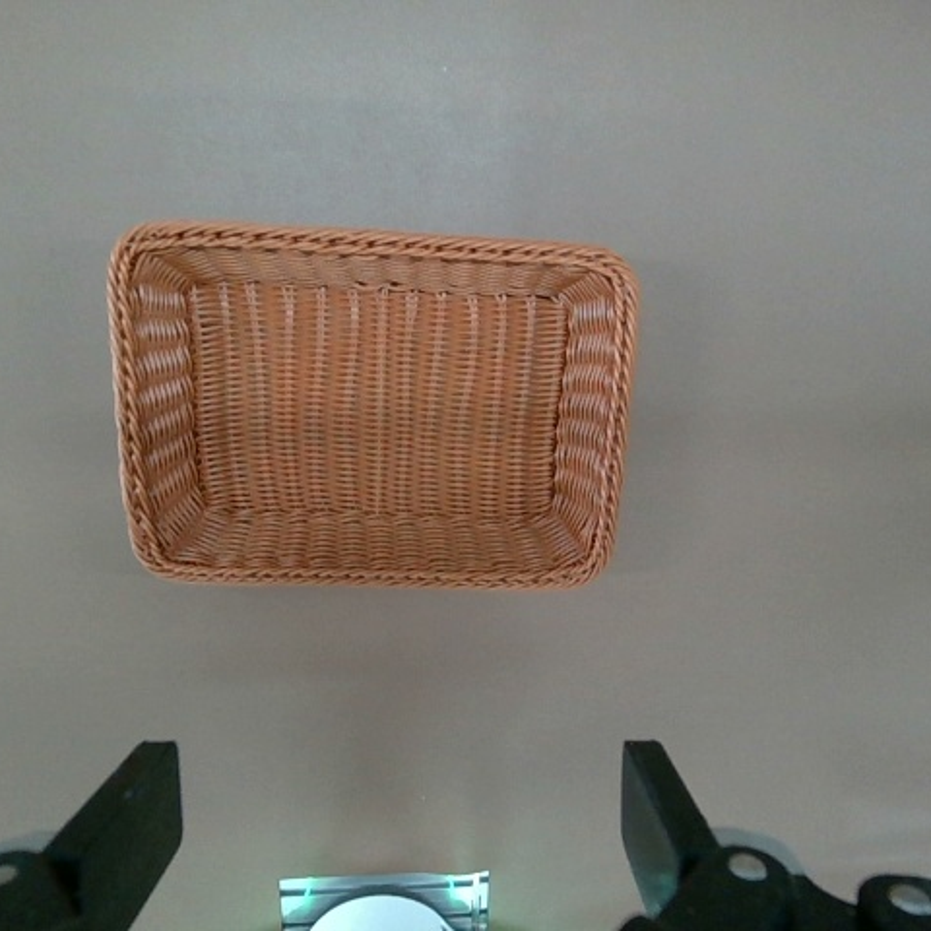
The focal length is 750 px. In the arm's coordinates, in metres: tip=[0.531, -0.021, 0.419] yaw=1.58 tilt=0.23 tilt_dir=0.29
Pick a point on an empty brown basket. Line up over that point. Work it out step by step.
Empty brown basket: at (134, 427)
Where the gripper would land: (398, 386)
Gap right in the picture ≈ -0.176 m
Gap up in the picture ≈ -0.011 m
Picture right, in the arm's axes = (cos(yaw), sin(yaw)) = (cos(1.58), sin(1.58)) = (-0.009, 1.000)
Picture up, in the arm's axes = (-sin(yaw), cos(yaw)) = (-1.000, -0.009)
Move = gap right · picture right + gap up · picture up = -0.176 · (-0.009, 1.000) + (-0.011) · (-1.000, -0.009) = (0.013, -0.176) m
Goal = tip + move = (0.531, -0.021) + (0.013, -0.176) = (0.544, -0.197) m
Distance to move = √(0.013² + (-0.176)²) = 0.176 m
Lined up to begin with (within 0.02 m)? 0.176 ≥ 0.02, so no
